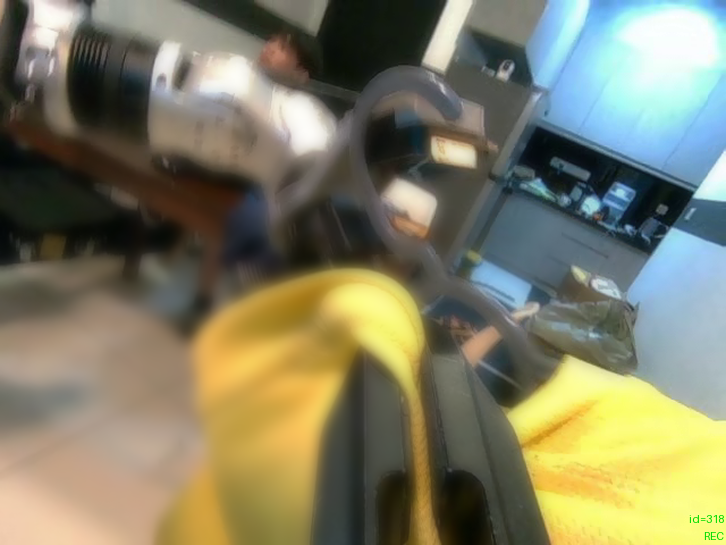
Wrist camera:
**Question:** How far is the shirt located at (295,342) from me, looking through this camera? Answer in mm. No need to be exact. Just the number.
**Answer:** 113

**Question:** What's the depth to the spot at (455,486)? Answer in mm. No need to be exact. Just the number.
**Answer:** 67

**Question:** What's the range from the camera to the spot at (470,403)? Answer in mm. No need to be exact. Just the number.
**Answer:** 76

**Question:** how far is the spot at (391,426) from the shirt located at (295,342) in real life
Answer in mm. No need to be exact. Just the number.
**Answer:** 48

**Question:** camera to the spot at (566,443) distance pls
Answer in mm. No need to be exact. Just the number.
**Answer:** 102

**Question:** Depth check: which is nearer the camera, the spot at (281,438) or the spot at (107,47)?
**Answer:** spot at (281,438)

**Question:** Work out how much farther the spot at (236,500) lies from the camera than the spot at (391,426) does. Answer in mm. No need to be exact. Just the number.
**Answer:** 47

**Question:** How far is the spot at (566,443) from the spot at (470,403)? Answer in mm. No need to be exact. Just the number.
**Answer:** 42

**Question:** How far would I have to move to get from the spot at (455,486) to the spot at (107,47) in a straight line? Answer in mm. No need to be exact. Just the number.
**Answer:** 279

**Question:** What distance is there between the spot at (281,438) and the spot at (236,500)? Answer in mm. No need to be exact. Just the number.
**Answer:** 23

